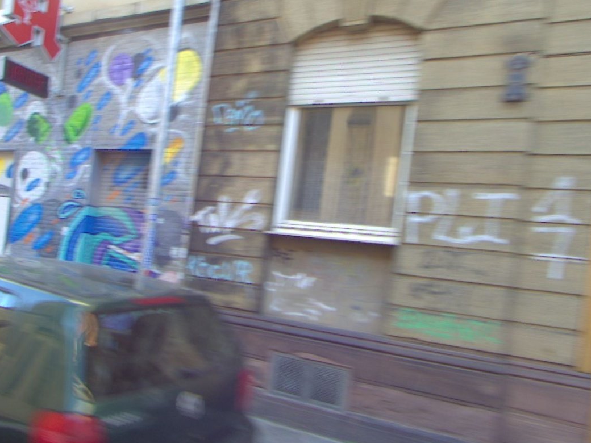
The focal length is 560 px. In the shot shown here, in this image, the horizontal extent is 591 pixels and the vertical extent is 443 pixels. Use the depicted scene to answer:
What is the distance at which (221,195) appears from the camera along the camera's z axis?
6058 millimetres

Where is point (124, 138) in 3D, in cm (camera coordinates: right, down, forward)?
(-215, -100, 698)

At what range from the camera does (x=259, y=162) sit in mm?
5901

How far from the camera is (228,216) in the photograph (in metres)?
6.01

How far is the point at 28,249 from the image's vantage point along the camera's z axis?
749 cm

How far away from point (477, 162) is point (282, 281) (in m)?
2.11

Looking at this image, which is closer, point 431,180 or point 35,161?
point 431,180

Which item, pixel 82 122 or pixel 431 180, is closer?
pixel 431 180

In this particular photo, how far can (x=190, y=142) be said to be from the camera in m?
6.49

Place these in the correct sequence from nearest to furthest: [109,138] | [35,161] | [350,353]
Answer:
[350,353], [109,138], [35,161]

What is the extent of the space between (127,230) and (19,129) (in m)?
2.49

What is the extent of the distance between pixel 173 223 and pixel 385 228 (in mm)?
2485

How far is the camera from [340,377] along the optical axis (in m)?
5.16

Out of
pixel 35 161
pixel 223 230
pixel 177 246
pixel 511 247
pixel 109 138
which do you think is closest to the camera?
pixel 511 247

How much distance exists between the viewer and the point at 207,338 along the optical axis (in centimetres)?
290

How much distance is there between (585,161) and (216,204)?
3.42 m

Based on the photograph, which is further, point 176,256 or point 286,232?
point 176,256

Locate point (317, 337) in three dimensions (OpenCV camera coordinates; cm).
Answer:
(20, 106, 529)

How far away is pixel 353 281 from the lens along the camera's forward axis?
542cm

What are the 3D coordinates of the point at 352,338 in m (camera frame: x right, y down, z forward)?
(0.53, 1.05, 5.21)

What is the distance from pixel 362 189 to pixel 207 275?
188 centimetres

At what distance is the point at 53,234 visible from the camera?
728cm

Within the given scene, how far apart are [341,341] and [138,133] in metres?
3.58
